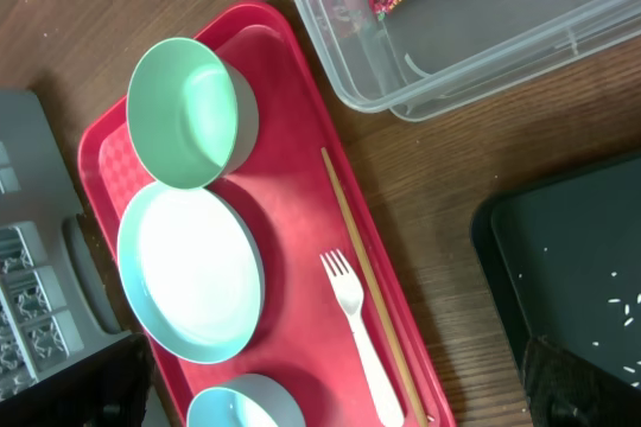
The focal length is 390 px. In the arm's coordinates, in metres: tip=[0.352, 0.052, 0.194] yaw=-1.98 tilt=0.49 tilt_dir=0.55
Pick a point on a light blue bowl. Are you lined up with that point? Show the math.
Light blue bowl: pixel (191, 271)
Where the gripper would land: (451, 220)
Error right in the image ≈ -0.250 m
Error up in the image ≈ -0.069 m
Image right, in the arm's axes = (cos(yaw), sin(yaw)) = (cos(-1.98), sin(-1.98)) = (-0.398, -0.917)
Image up, in the arm's axes = (-sin(yaw), cos(yaw)) = (0.917, -0.398)
Move = error right × image right + error up × image up = -0.250 × (-0.398, -0.917) + (-0.069) × (0.917, -0.398) = (0.036, 0.257) m
Target = tip + move = (0.352, 0.052) + (0.036, 0.257) = (0.388, 0.309) m
Length of the move = √(0.036² + 0.257²) = 0.260 m
Lined up (within 0.02 m)? 0.260 ≥ 0.02, so no
